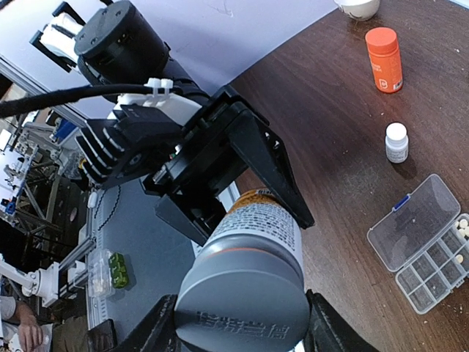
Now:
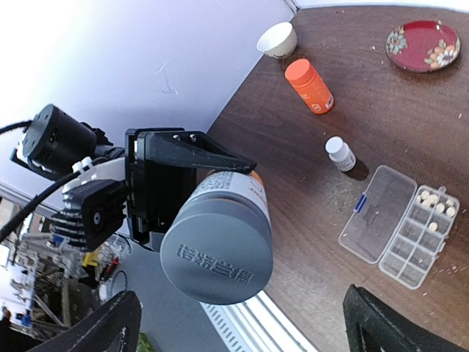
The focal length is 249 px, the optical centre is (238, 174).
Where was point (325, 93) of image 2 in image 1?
[398, 73]
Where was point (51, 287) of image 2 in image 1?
[43, 179]
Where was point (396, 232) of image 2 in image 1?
[424, 249]
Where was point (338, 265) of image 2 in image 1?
[354, 258]
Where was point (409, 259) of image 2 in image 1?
[426, 281]
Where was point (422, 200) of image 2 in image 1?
[459, 227]
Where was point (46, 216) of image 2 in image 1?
[53, 109]
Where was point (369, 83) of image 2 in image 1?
[443, 84]
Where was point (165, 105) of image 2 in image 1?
[216, 25]
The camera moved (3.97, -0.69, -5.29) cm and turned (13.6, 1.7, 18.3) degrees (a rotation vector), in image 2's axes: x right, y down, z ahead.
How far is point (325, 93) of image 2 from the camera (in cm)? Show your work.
Match in image 1: (398, 73)
Lens distortion: too large to triangulate
Depth by eye ~ 43.0 cm
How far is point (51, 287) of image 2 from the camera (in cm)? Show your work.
Match in image 1: (43, 179)
Lens distortion: too large to triangulate
Depth by eye ~ 301.8 cm
